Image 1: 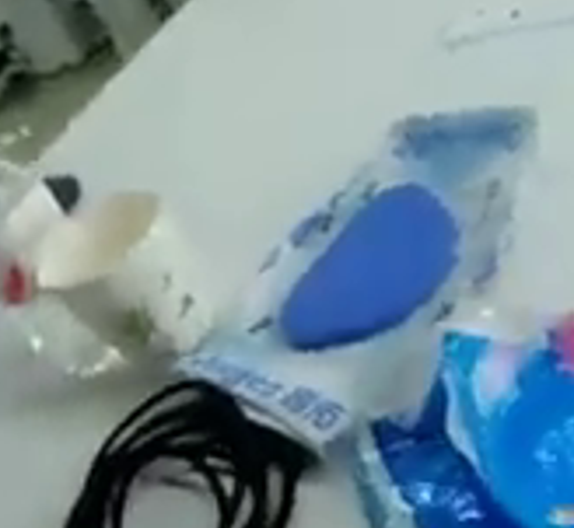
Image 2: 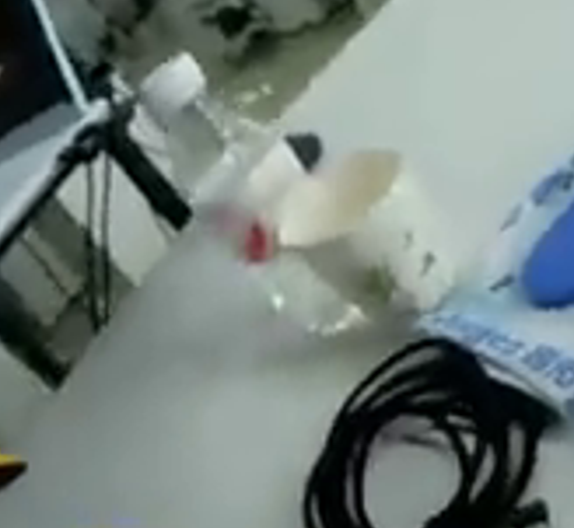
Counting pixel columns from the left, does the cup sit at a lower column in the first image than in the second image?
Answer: Yes
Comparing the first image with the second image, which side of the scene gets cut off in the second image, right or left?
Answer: Right
